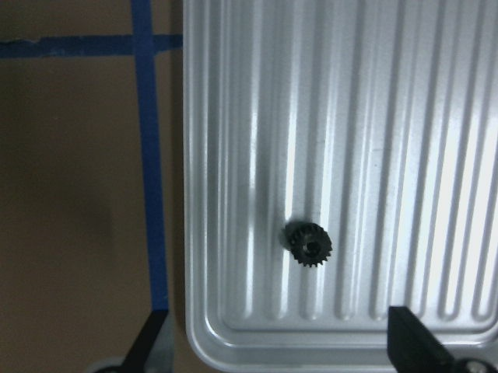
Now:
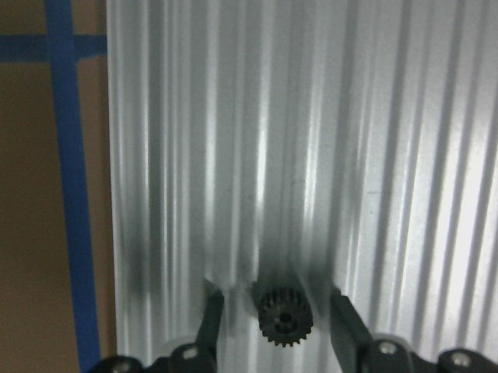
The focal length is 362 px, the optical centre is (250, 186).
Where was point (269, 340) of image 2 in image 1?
[299, 262]
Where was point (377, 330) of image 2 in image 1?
[382, 258]
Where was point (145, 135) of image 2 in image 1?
[205, 109]
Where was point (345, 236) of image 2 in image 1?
[356, 184]
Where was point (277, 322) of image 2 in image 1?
[305, 248]
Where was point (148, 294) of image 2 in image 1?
[206, 230]
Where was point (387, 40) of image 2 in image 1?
[387, 33]
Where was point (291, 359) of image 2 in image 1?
[315, 279]
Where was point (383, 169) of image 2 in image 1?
[384, 131]
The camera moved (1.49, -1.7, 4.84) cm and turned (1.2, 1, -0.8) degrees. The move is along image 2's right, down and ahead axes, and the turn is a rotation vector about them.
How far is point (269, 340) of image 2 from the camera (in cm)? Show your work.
In image 1: (299, 262)
Lens distortion: small
Corrected for the turn = (299, 262) rotated by (-1.2, -1, 0.8) degrees = (292, 270)
Disparity in y = 270 - 340 = -70 px
Pixels from centre = 270 - 186 = 84 px
Depth = (focal length * move down - pixels from centre * move ahead) / disparity = (362 * (-1.7) - 84 * 4.84) / (-70) = (-615.4 - 406.56) / (-70) = -1021.96 / (-70) = 14.6 cm
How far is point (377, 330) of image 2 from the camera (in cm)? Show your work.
In image 1: (382, 258)
Lens distortion: small
Corrected for the turn = (382, 258) rotated by (-1.2, -1, 0.8) degrees = (374, 267)
Disparity in y = 267 - 330 = -63 px
Pixels from centre = 267 - 186 = 81 px
Depth = (focal length * move down - pixels from centre * move ahead) / disparity = (362 * (-1.7) - 81 * 4.84) / (-63) = (-615.4 - 392.04) / (-63) = -1007.44 / (-63) = 16.0 cm
